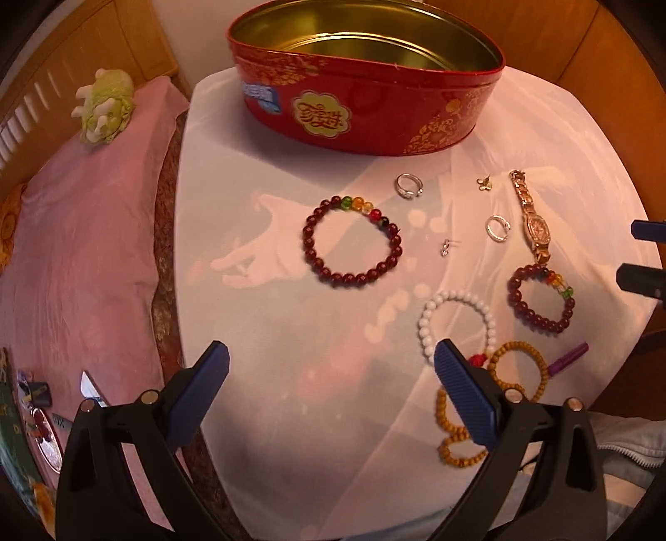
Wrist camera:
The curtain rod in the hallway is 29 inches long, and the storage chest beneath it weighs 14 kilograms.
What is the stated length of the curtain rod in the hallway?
29 inches
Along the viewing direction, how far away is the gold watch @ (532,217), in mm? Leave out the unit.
162
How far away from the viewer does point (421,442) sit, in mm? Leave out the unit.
126
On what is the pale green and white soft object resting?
On the pink-covered bed
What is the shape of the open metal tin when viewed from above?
Oval
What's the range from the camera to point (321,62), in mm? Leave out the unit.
108
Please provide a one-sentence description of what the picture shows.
Beaded bracelets, rings, a watch and an open red tin are arranged on a table with a pale covering, beside a pink-covered bed, with dark gripper jaws in the foreground.
